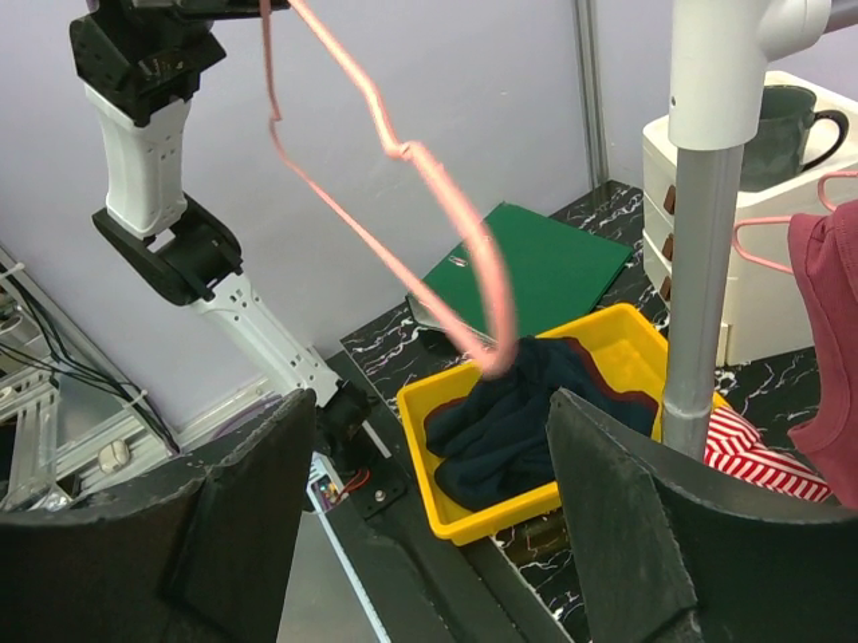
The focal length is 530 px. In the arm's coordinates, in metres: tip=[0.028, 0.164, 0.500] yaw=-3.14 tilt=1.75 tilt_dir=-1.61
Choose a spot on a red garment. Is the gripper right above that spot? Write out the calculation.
Red garment: at (823, 241)
Going straight down, the gripper lands: below the picture
Error right in the picture ≈ 0.222 m
Error up in the picture ≈ 0.182 m
Picture right, in the arm's axes = (cos(yaw), sin(yaw)) = (cos(-3.14), sin(-3.14)) = (-1.000, -0.002)
Picture up, in the arm's axes = (-sin(yaw), cos(yaw)) = (0.002, -1.000)
Move = error right × picture right + error up × picture up = 0.222 × (-1.000, -0.002) + 0.182 × (0.002, -1.000) = (-0.222, -0.182) m
New position = tip + move = (0.028, 0.164) + (-0.222, -0.182) = (-0.194, -0.018) m
Length of the move = √((-0.222)² + (-0.182)²) = 0.287 m
Lined up (within 0.02 m)? 0.287 ≥ 0.02, so no
